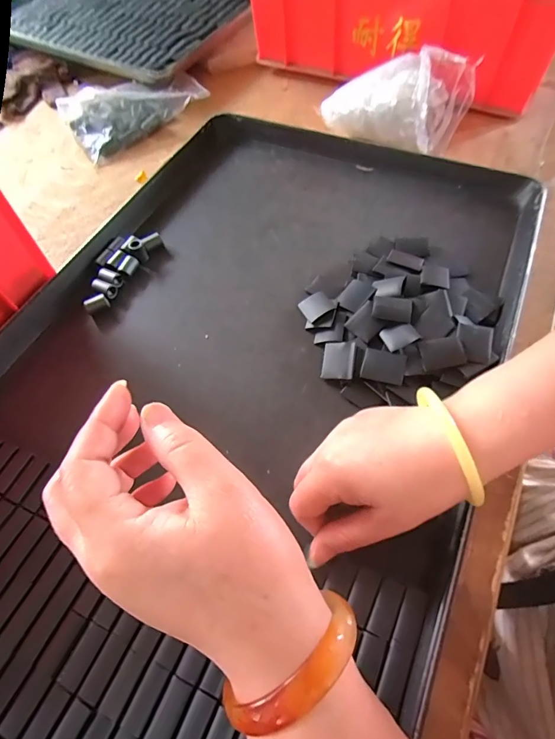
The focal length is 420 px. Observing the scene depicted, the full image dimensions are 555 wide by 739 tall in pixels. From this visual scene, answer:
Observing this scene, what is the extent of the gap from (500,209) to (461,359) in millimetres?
220

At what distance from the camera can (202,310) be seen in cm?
38.5

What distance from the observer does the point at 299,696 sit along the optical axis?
145 mm

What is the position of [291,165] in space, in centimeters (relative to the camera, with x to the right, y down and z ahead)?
(1.7, -24.4, 49.6)

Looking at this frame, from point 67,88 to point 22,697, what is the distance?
74.8 cm

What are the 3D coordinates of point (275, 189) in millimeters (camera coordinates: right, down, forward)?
(-2, -206, 475)

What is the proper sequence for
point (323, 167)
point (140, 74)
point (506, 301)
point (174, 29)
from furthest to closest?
point (174, 29) → point (140, 74) → point (323, 167) → point (506, 301)

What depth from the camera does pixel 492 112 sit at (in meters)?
0.531

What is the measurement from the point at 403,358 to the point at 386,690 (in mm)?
213

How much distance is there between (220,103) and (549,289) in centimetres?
48.3

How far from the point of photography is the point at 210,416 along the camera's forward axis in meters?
0.327

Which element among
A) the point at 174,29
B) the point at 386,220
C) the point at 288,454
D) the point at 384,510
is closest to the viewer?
the point at 384,510

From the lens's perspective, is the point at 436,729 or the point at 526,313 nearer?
the point at 436,729

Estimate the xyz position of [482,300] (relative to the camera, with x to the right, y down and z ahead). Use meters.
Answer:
(0.180, -0.061, 0.366)

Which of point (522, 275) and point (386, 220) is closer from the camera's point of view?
point (522, 275)

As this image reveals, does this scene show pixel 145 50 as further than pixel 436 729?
Yes

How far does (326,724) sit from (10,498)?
0.822 feet

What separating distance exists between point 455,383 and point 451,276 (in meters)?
0.122

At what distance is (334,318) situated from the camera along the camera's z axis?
35.8 cm

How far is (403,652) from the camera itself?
0.773 ft

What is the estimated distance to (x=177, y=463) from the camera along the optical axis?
17.0 cm

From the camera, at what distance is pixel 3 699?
0.233 meters

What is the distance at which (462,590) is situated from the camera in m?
0.277
